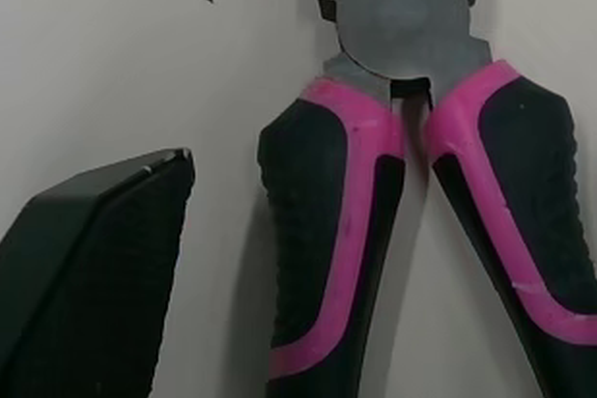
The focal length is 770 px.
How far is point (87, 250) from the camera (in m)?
0.07
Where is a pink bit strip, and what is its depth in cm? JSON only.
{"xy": [373, 128], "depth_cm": 11.6}
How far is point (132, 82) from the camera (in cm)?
14.3
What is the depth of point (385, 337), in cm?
12.4
